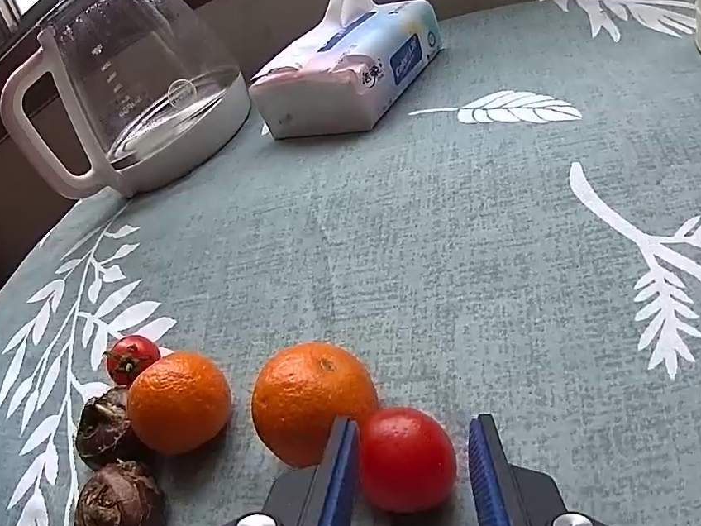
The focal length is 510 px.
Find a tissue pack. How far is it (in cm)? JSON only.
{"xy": [336, 78], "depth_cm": 28.5}
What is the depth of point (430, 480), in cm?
12.3
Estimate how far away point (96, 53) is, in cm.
31.4
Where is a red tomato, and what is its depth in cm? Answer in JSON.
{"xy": [410, 466], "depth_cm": 12.2}
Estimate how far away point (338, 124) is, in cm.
31.2
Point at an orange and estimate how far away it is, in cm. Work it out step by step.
Location: (309, 384)
Edge pixels: (261, 439), (353, 356)
Size in pixels = sqrt((353 - 261)^2 + (439 - 356)^2) = 124 px
Real size ≈ 3.7 cm
Depth = focal length * real size / size in pixels = 510 * 3.7 / 124 = 15.2 cm
